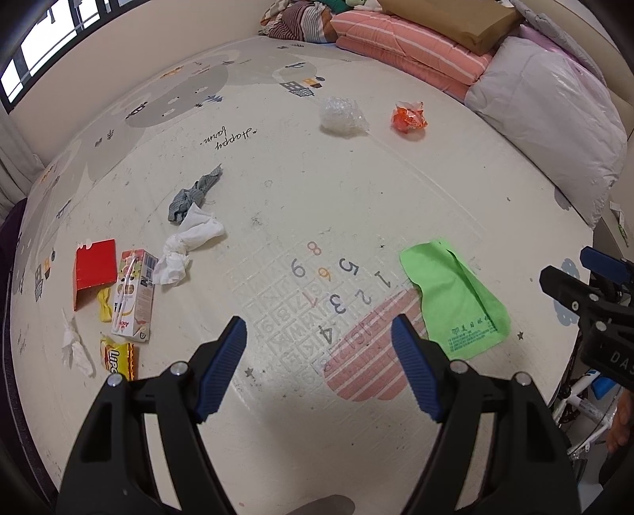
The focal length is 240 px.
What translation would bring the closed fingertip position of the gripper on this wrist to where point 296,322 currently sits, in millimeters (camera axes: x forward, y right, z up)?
(140, -24, -40)

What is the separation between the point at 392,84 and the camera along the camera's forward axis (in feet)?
1.71

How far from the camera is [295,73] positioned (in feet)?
1.76

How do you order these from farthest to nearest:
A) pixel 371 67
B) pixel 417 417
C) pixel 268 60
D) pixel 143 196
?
pixel 268 60 → pixel 371 67 → pixel 143 196 → pixel 417 417

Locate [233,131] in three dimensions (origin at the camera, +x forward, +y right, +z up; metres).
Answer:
(0.419, -0.169, 0.252)

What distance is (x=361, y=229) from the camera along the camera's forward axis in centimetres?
32.3

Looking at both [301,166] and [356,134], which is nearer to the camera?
[301,166]

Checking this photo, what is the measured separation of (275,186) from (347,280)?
181mm

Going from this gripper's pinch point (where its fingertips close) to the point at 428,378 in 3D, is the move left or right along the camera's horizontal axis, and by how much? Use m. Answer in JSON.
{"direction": "right", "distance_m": 0.040}

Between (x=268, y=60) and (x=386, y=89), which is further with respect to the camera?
(x=268, y=60)

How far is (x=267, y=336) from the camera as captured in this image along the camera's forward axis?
263 mm

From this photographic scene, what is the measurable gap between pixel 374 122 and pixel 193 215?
15.02 inches

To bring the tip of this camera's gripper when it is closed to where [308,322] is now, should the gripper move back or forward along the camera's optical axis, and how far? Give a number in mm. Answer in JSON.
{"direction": "forward", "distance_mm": 140}

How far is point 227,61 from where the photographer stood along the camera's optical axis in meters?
0.67

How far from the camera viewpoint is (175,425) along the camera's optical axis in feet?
0.16

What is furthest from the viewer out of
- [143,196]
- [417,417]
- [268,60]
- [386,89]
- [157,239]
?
[268,60]

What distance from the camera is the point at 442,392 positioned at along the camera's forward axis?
65 mm

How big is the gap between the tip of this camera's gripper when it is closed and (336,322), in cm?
14.7

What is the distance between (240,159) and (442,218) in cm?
34.5

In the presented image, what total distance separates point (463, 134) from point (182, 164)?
60.0 cm

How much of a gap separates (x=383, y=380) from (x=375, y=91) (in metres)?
0.61

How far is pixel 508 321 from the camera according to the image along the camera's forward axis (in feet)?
0.82

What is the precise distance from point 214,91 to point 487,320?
2.629 ft

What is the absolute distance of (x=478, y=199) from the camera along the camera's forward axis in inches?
13.73

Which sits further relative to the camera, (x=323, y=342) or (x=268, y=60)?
(x=268, y=60)

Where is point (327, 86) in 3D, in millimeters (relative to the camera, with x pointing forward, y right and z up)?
(497, 22, 425)

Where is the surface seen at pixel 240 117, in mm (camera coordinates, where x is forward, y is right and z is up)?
(436, -165, 296)
